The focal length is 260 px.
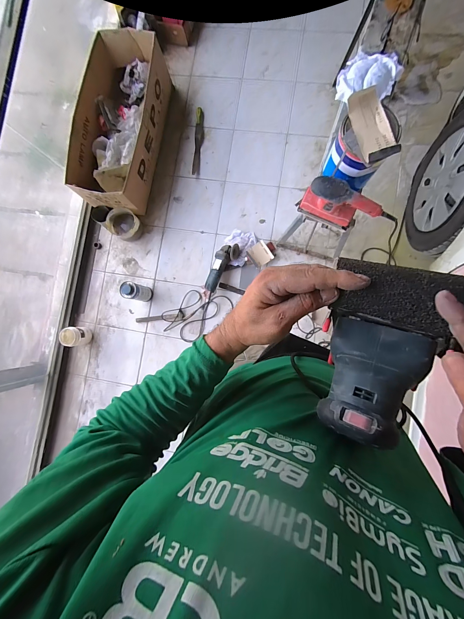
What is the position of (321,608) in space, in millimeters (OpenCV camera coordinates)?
(46, 155, 136)

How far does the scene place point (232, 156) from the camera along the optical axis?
157.1cm

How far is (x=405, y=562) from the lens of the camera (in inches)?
7.02

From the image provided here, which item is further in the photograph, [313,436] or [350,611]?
[313,436]

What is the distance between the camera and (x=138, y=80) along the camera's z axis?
1469 millimetres

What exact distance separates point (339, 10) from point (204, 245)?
1597 mm

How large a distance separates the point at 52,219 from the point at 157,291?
1543 millimetres

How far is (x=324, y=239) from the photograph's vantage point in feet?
4.837

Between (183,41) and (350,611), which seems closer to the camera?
(350,611)

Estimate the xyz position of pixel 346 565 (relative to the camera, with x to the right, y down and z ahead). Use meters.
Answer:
(0.069, 0.155, 0.158)

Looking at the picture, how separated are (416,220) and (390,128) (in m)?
0.721

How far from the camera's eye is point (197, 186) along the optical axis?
155.3 centimetres

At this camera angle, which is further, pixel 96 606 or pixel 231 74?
pixel 231 74

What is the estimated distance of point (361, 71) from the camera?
1011 mm

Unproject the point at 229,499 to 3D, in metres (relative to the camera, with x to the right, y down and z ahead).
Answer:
(-0.001, 0.130, 0.179)

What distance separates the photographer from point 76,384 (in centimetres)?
159.8

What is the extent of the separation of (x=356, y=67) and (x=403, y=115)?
29.60 inches

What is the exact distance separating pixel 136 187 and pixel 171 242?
33.9cm

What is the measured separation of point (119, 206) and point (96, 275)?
45.3 centimetres

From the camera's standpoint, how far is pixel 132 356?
5.231 ft

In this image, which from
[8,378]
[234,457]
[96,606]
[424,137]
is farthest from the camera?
[424,137]

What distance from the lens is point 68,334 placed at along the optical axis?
59.73 inches

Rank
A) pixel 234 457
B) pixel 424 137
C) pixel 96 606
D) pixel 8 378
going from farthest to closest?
pixel 424 137
pixel 8 378
pixel 234 457
pixel 96 606
